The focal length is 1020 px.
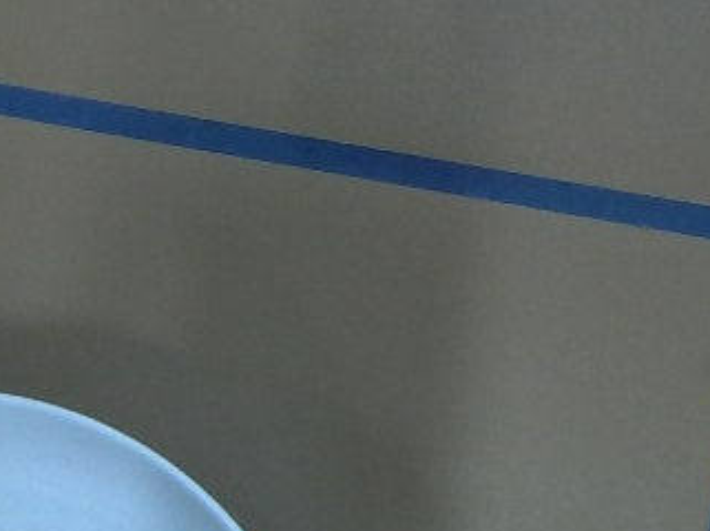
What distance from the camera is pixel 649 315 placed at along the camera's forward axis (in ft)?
1.015

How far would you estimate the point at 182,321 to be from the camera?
0.331m

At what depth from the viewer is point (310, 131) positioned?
12.64 inches

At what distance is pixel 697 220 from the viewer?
305mm

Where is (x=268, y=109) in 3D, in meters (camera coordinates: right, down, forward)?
(-0.027, -0.049, 0.322)

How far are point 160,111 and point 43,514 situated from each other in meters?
0.131

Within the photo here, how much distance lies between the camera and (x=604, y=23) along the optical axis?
0.305m

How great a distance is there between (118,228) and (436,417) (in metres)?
0.117

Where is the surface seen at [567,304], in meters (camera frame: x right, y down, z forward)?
(0.066, 0.012, 0.313)

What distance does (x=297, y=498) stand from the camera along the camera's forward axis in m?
0.330

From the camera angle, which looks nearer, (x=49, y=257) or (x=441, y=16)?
(x=441, y=16)

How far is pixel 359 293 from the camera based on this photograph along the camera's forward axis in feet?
1.057

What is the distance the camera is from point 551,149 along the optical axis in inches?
12.22

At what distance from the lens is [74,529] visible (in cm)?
33.5

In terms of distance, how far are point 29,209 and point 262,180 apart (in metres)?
0.075

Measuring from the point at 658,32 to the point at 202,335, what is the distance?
0.559 feet

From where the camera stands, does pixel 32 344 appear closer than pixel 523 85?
No

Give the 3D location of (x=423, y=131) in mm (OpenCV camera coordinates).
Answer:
(21, -42, 316)

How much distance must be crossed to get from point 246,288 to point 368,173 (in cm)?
5.3

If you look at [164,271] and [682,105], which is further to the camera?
[164,271]
